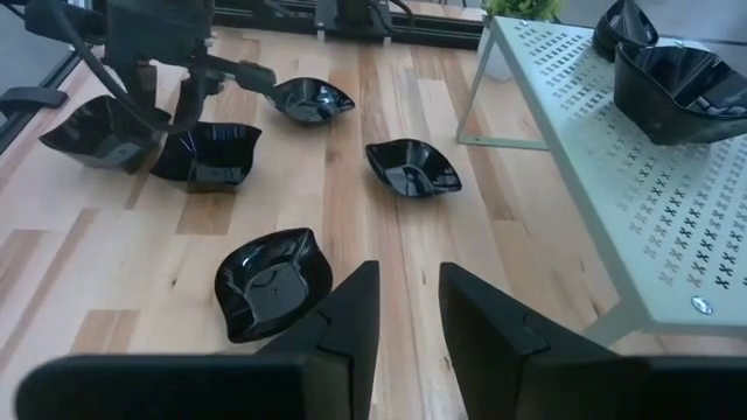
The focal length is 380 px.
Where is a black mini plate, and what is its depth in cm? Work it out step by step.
Pixel: (273, 278)
Edges: (219, 303), (327, 263)
Size in pixels = √((327 - 219)² + (303 - 263)²) = 115 px
Actual size ≈ 8.8 cm
Distance = focal length · actual size / size in pixels = 380 · 8.8 / 115 = 29.1 cm
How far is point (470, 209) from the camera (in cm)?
41.4
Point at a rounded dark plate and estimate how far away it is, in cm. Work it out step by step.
Pixel: (307, 99)
Edges: (283, 82), (334, 117)
Size in pixels = √((334 - 283)² + (117 - 82)²) = 62 px
Actual size ≈ 7.9 cm
Distance = focal length · actual size / size in pixels = 380 · 7.9 / 62 = 48.4 cm
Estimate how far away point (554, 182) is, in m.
0.464
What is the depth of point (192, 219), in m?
0.355
